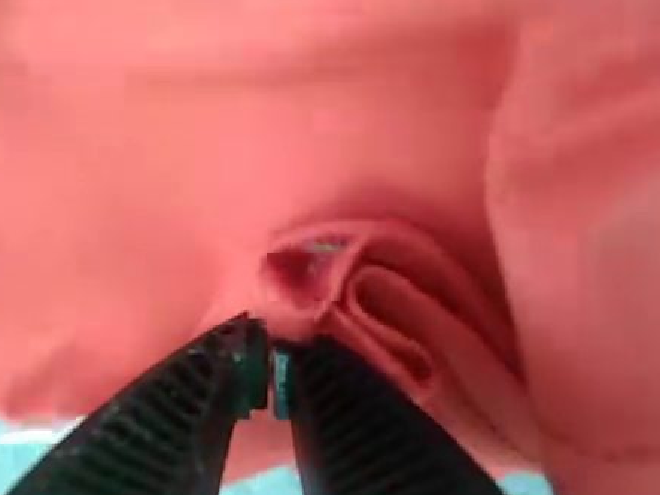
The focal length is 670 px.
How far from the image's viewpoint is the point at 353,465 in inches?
3.64

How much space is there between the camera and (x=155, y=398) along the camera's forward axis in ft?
0.338

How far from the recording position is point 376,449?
95mm

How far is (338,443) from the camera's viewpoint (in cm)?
9.6

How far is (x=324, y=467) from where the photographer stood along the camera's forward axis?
0.303 ft

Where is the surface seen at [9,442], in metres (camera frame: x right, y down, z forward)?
(-0.102, 0.062, 0.212)

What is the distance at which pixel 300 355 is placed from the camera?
0.118 metres

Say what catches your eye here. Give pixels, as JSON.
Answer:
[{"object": "red shirt", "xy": [210, 75]}]

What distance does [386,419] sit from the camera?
3.97 inches

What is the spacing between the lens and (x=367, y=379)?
0.110 m

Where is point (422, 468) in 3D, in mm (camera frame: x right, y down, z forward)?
(12, 30, 92)
